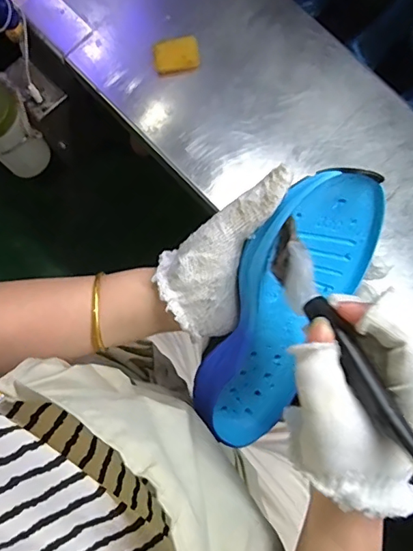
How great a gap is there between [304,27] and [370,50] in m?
0.111

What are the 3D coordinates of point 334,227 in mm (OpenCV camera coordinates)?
(85, -32, 338)

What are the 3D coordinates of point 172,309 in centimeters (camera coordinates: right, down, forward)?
(-2.3, 2.4, 33.8)

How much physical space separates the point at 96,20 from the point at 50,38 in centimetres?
6.0

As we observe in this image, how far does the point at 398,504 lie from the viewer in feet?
0.870

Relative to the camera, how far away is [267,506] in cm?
46.9

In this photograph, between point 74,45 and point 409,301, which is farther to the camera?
point 74,45

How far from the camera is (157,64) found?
574 mm

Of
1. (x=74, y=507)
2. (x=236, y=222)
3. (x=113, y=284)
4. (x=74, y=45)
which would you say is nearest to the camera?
(x=74, y=507)

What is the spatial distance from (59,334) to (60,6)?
0.433m

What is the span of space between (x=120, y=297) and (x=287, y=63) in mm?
377

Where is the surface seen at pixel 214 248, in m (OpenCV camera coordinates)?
(0.005, -0.017, 0.325)

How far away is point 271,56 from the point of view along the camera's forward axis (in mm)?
584

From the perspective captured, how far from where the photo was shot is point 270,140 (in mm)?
564

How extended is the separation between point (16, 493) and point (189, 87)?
48.7 cm

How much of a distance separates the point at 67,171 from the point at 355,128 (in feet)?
3.079

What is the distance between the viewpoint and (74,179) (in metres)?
1.348

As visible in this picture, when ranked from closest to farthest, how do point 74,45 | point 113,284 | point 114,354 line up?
point 113,284 → point 114,354 → point 74,45

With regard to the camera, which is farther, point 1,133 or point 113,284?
point 1,133

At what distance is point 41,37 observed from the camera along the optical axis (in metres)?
0.592

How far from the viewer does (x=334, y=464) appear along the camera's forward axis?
0.858 ft

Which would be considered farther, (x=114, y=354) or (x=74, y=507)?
(x=114, y=354)

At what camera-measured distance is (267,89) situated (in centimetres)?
57.6
